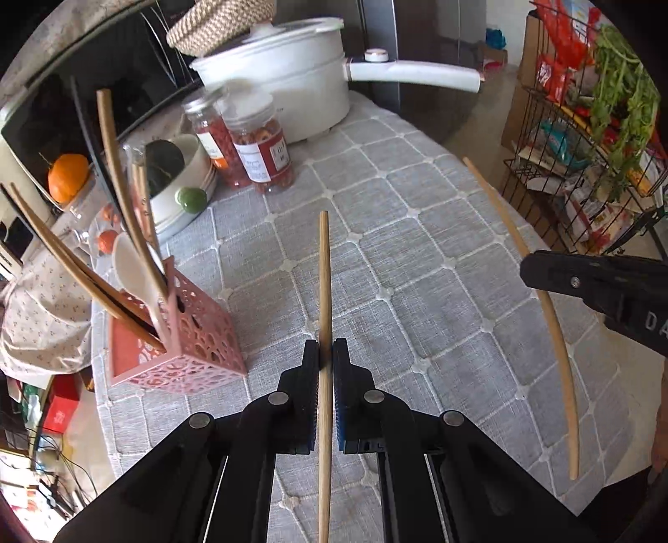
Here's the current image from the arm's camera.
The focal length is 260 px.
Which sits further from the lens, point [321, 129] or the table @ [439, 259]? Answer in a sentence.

Ranking the table @ [439, 259] and point [321, 129] by depth, the farther comes out as point [321, 129].

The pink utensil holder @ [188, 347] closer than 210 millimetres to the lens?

Yes

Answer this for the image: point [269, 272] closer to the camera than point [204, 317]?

No

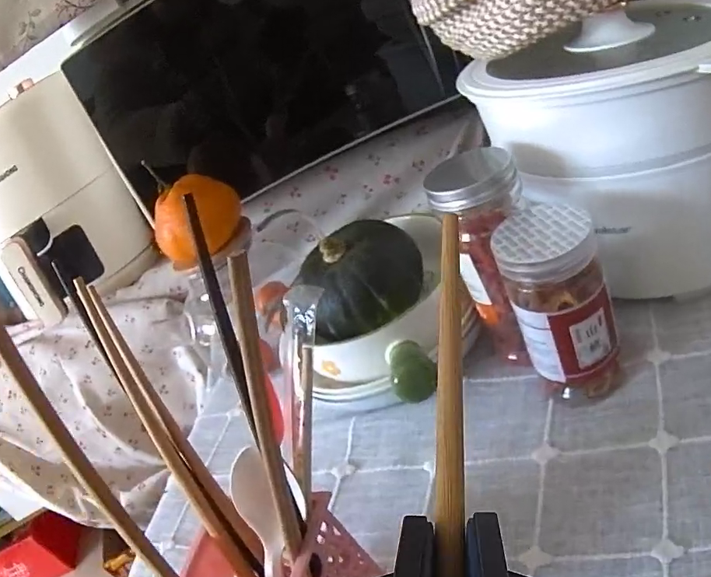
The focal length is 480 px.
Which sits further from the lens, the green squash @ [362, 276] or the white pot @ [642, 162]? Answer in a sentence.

Ranking the white pot @ [642, 162] and the green squash @ [362, 276] by depth, the farther comes out as the green squash.

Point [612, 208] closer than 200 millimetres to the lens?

No

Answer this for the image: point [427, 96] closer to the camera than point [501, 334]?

No

